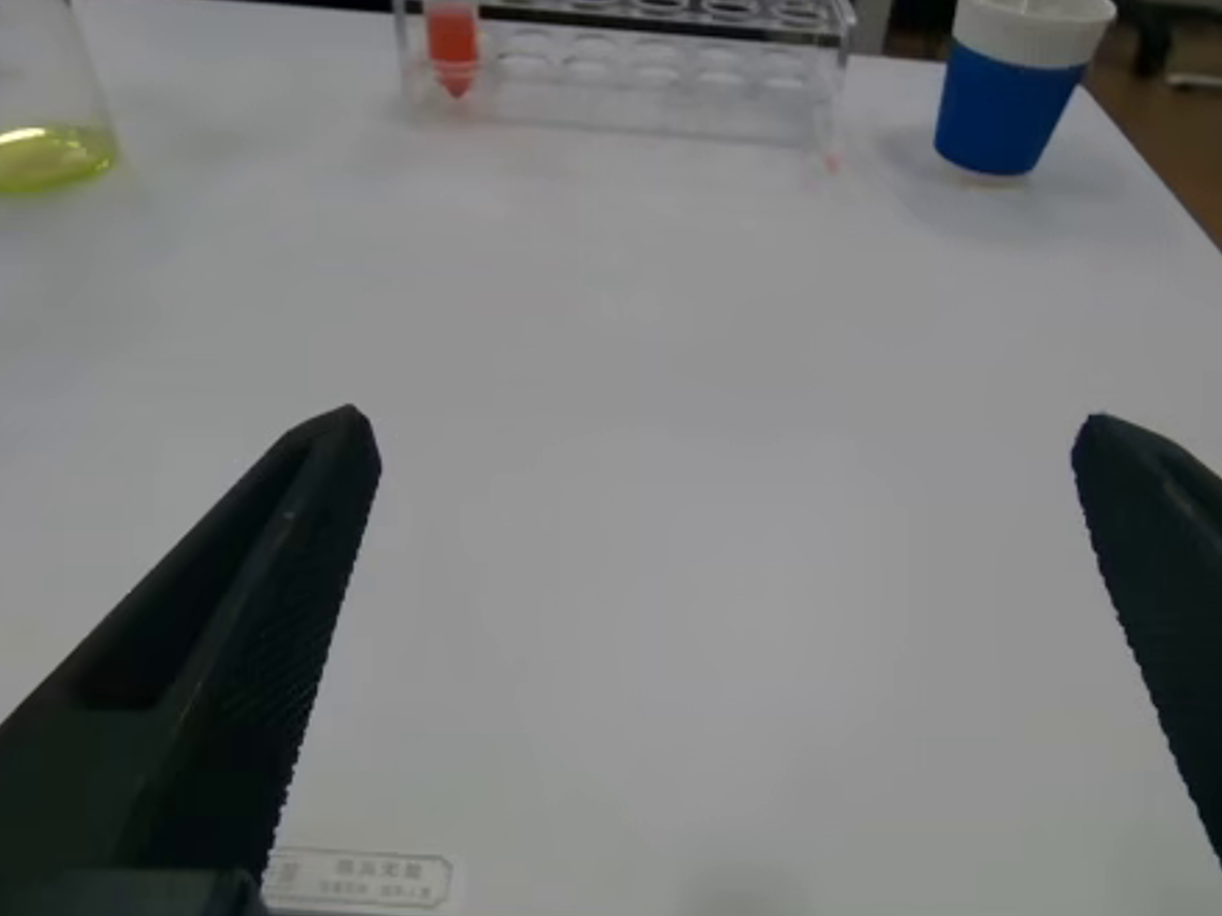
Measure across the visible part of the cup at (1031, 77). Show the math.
Physical size ≈ 6.2 cm
Endpoints: (951, 65), (1075, 84)
Size in the image = √((1075 − 951)² + (84 − 65)²) = 125 px
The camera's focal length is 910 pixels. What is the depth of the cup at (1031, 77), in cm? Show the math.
Distance = focal length × physical size / size in the image = 910 × 6.2 / 125 = 45.1 cm
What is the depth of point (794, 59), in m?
0.535
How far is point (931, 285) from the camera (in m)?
0.420
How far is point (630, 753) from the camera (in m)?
0.240
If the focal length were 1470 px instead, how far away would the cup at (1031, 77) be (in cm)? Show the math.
Distance = focal length × physical size / size in the image = 1470 × 6.2 / 125 = 72.9 cm
